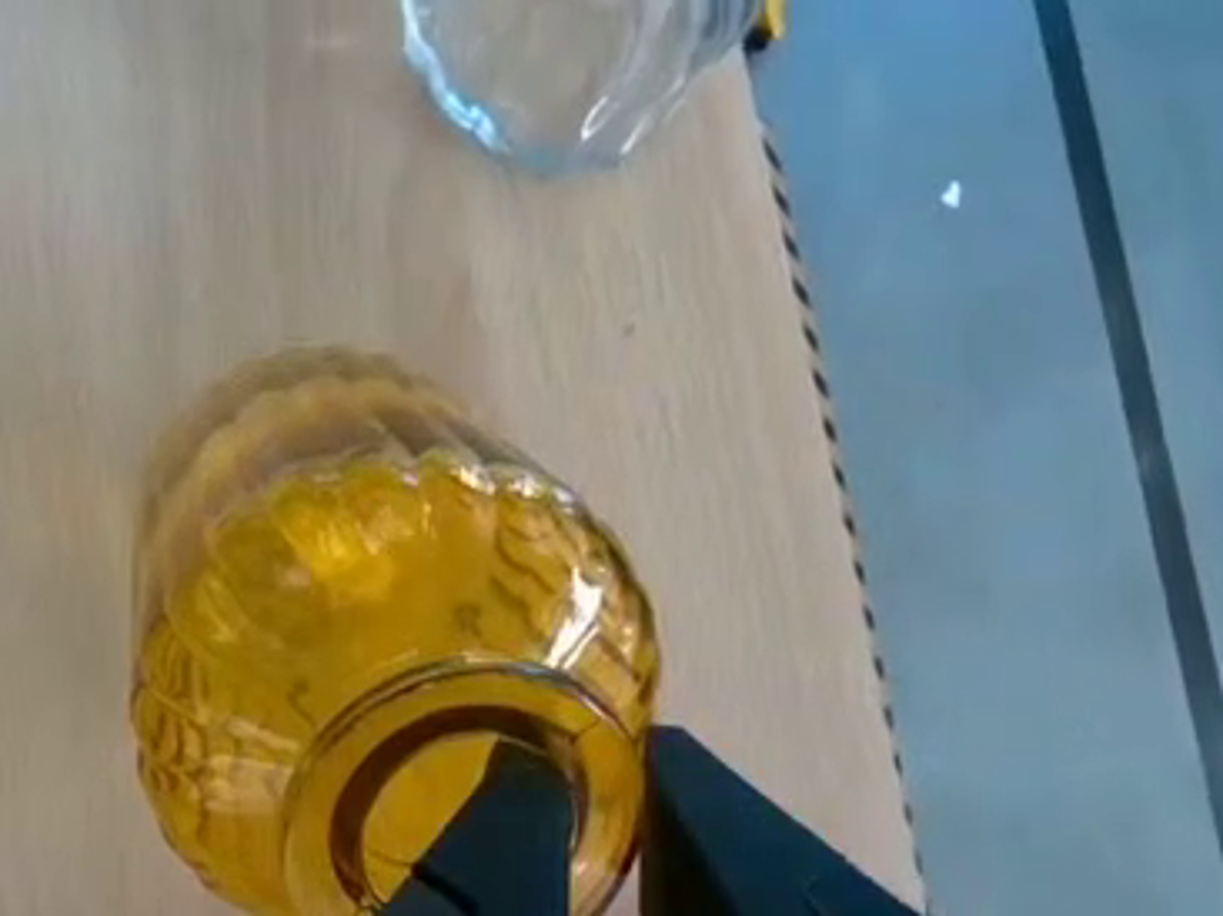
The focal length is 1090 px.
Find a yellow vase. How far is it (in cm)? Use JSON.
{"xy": [392, 606], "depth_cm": 10.6}
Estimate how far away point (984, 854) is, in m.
1.43
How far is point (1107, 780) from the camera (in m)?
1.51
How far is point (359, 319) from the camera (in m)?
0.21
